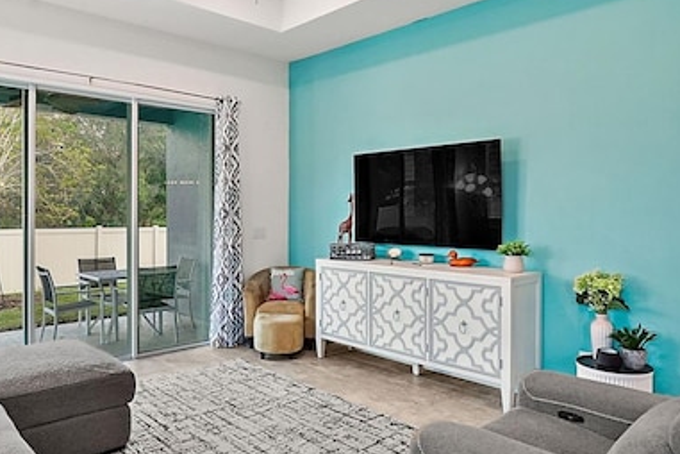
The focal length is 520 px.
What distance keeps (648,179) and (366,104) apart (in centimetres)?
243

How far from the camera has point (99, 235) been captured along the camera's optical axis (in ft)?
14.3

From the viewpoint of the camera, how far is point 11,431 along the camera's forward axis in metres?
1.87

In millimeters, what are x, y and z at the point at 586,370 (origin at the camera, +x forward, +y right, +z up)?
(3234, 1434, -845)

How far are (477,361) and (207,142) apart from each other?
10.6ft

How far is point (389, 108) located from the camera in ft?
15.6

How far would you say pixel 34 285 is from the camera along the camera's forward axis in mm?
3943

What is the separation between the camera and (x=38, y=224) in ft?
13.0

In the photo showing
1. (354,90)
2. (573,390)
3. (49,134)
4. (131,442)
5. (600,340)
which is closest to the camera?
(573,390)

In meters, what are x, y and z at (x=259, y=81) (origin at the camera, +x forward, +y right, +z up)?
(5.40, -0.88, 1.56)

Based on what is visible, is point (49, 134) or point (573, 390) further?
point (49, 134)

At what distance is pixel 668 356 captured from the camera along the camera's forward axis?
10.9 feet

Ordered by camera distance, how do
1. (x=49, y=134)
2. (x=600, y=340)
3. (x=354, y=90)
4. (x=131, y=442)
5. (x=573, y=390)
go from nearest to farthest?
(x=573, y=390) → (x=131, y=442) → (x=600, y=340) → (x=49, y=134) → (x=354, y=90)

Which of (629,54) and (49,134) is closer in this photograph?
(629,54)

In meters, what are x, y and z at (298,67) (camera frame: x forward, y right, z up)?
(5.58, -0.47, 1.75)

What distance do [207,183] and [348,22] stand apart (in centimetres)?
207

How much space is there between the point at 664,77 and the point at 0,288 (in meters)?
4.87

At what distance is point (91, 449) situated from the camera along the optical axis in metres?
2.58

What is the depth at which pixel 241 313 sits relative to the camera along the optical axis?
5127mm

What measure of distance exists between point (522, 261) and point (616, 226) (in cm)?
62

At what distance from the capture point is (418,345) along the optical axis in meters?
3.97

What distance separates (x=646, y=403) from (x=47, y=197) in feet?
13.5
